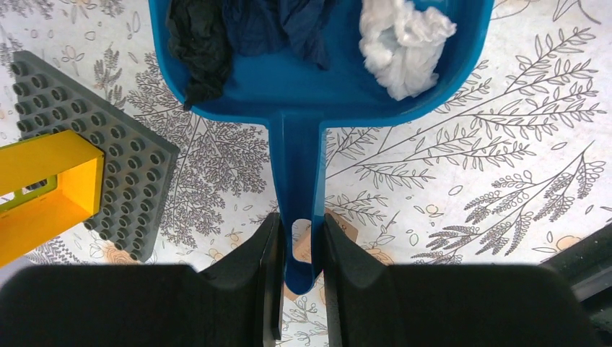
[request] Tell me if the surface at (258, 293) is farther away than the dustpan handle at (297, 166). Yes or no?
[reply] no
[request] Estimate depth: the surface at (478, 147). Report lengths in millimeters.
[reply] 148 mm or so.
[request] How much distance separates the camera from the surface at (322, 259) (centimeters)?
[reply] 12.4 cm from the camera.
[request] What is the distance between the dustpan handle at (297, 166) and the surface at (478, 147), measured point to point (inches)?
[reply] ~3.6 in
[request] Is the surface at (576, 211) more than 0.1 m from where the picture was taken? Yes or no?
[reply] yes
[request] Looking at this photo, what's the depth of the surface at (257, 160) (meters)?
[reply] 0.193 m or so.
